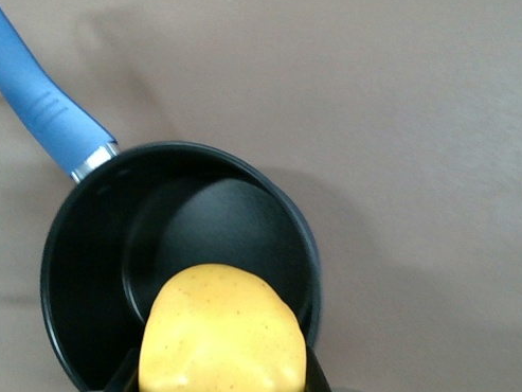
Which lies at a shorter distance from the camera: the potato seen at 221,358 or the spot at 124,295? The potato seen at 221,358.
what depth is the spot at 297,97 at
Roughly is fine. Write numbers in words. Twenty-nine centimetres.
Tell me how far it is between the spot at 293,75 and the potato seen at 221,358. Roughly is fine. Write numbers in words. Twenty-three centimetres.
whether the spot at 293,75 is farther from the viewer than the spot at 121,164 Yes.
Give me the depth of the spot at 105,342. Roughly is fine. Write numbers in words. Twenty-seven centimetres.
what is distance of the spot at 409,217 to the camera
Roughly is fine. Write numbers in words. Twenty-seven centimetres.
